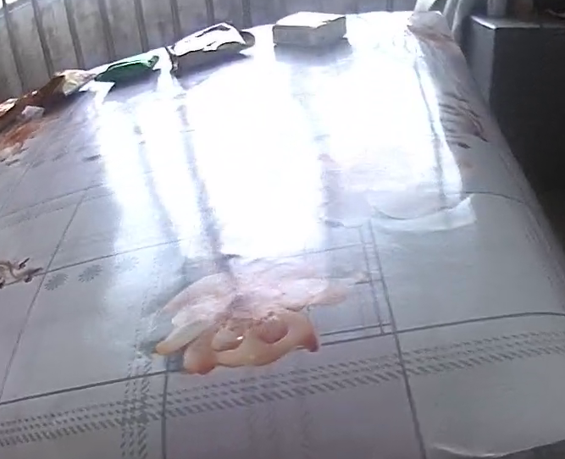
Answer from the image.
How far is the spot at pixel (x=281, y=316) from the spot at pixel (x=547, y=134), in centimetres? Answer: 94.1
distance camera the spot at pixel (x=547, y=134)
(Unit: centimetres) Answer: 96.0
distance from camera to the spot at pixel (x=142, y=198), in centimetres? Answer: 34.1
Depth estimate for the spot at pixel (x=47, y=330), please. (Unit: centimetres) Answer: 25.4
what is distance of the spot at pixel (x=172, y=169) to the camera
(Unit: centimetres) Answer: 36.5
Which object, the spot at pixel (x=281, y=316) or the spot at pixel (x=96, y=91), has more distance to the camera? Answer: spot at pixel (x=96, y=91)
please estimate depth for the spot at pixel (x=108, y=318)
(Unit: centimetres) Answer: 24.9
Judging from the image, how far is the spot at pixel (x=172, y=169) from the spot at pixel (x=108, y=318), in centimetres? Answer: 14.3
